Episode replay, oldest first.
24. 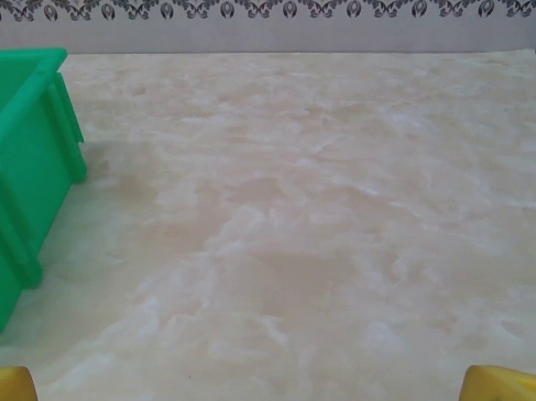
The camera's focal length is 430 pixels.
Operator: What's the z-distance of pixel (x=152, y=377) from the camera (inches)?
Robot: The distance between the lens and pixel (x=152, y=377) is 7.3 inches.
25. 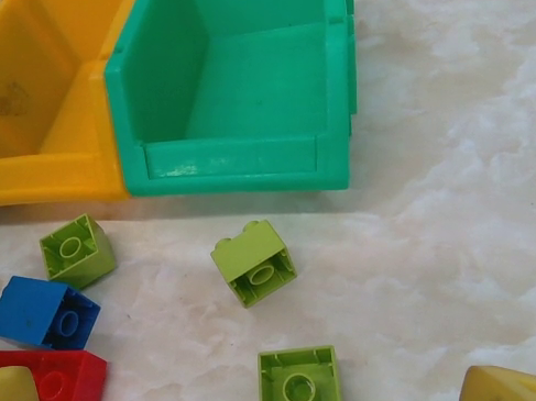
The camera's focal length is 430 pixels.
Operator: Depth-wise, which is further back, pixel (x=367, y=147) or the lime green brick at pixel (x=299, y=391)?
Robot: Of pixel (x=367, y=147) and the lime green brick at pixel (x=299, y=391), the more remote from the camera is pixel (x=367, y=147).
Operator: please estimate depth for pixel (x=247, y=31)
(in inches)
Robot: Pixel (x=247, y=31) lies at roughly 13.3 inches from the camera.
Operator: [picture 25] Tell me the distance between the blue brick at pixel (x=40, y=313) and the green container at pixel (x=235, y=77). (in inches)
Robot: A straight line from the blue brick at pixel (x=40, y=313) to the green container at pixel (x=235, y=77) would be 8.0 inches long.
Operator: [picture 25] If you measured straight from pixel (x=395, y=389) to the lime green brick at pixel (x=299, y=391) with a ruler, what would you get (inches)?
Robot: The distance of pixel (x=395, y=389) from the lime green brick at pixel (x=299, y=391) is about 1.6 inches.
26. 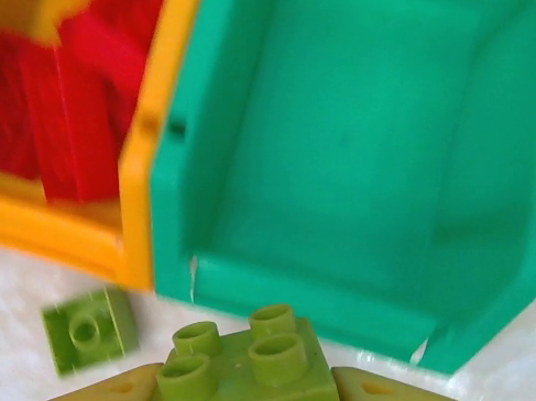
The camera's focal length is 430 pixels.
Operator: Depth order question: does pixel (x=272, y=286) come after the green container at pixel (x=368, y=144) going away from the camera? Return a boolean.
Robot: False
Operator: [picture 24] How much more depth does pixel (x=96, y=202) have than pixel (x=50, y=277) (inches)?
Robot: Compared with pixel (x=50, y=277), pixel (x=96, y=202) is farther from the lens by 1.9 inches.
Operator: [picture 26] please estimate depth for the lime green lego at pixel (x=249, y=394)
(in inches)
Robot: From where the picture was taken, the lime green lego at pixel (x=249, y=394) is about 2.8 inches away.
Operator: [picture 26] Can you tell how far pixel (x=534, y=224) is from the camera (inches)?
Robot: Pixel (x=534, y=224) is at a depth of 5.1 inches.
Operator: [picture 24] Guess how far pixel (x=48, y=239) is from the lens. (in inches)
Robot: The camera sees pixel (x=48, y=239) at a depth of 9.9 inches.
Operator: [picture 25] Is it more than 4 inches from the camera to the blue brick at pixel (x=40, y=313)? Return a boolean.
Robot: True
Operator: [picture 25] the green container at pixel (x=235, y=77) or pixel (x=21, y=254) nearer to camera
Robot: Of the green container at pixel (x=235, y=77) and pixel (x=21, y=254), the lower depth value goes to pixel (x=21, y=254).
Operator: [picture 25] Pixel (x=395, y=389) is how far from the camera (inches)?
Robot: From where the picture was taken, pixel (x=395, y=389) is about 7.1 inches away.
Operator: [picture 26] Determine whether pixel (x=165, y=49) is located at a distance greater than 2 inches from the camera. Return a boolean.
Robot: True
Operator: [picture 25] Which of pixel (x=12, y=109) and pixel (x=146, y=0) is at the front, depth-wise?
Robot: Between pixel (x=12, y=109) and pixel (x=146, y=0), the one closer to the camera is pixel (x=146, y=0).
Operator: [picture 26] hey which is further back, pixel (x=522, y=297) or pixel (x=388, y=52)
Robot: Between pixel (x=522, y=297) and pixel (x=388, y=52), the more distant from the lens is pixel (x=388, y=52).
